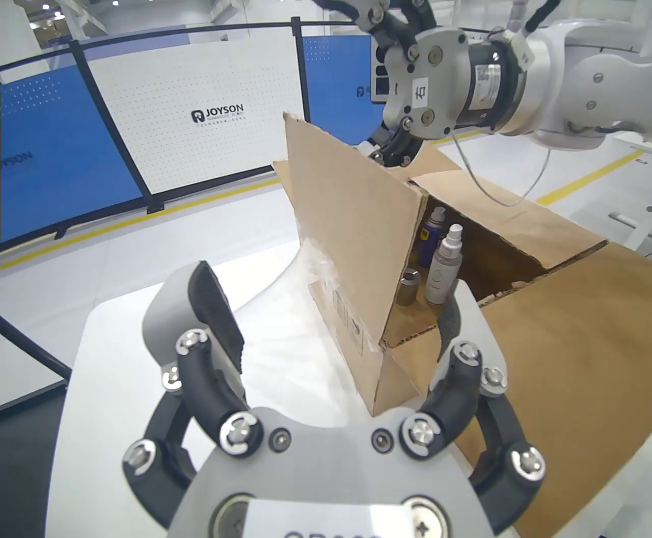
1. Which one is more in the foreground, the white spray bottle @ <445, 265> or the spray can @ <433, 230>?
white spray bottle
2. The short metal cylinder @ <410, 287>: less than 20 cm from camera?
no
3. What's the camera-distance offset of the spot at <250, 68> beyond the spot at <144, 376> (centimeters)? Digits only.
157.4
4. What is the distance between the camera and the spot at <105, 107> (centimeters)? Digits only.
160.4
